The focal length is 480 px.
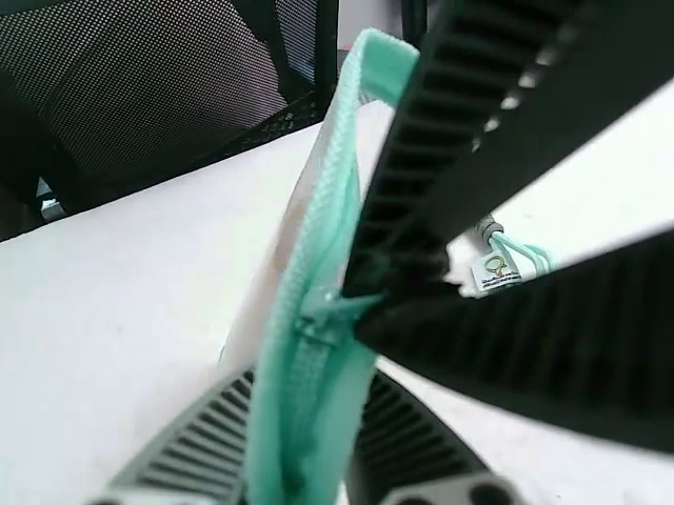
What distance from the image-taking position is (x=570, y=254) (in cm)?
28.2

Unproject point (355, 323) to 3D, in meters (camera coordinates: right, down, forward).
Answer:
(0.006, 0.016, 0.100)

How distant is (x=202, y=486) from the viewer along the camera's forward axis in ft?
0.27

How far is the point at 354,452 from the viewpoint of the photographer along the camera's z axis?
0.323ft

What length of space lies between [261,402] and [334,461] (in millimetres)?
21

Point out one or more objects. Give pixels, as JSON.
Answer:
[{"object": "green zipper band", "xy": [337, 210]}, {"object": "black mesh chair", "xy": [127, 85]}]

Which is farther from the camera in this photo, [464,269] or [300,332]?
[464,269]

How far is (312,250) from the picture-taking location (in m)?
0.10

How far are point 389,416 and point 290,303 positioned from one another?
0.03m

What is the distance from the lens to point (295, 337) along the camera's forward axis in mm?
97

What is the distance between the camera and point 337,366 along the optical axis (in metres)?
0.10

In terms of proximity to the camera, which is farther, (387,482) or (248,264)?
(248,264)

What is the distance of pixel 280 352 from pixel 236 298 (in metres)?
0.20

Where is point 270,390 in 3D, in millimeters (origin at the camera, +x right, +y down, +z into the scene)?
(-11, 28, 92)

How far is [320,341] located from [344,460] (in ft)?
0.08

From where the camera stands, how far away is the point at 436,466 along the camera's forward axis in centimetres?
8.4

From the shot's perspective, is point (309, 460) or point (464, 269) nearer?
point (309, 460)

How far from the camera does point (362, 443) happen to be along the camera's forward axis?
0.323 feet
